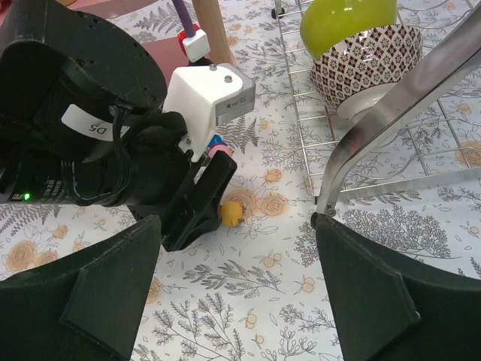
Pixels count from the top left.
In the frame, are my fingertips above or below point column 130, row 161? below
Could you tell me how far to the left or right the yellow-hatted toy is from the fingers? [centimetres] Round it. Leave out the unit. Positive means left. 1
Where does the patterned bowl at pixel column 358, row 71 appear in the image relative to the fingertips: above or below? above
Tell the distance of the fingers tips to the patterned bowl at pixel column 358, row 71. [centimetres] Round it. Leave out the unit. 21
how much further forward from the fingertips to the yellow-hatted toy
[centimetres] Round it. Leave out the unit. 11
